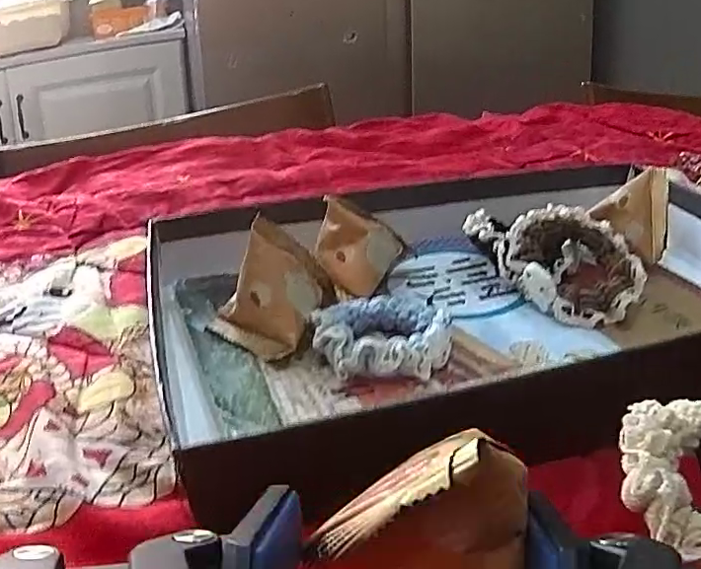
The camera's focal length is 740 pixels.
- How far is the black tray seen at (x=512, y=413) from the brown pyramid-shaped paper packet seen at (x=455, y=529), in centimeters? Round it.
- 12 cm
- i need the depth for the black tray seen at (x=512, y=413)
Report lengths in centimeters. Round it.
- 24 cm
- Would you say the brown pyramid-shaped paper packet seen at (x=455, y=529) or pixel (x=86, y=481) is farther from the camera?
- Pixel (x=86, y=481)
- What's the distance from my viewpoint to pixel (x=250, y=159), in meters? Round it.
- 0.62 m
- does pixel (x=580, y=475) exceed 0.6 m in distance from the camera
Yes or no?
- No
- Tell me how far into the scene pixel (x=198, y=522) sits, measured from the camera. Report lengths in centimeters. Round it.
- 23 cm
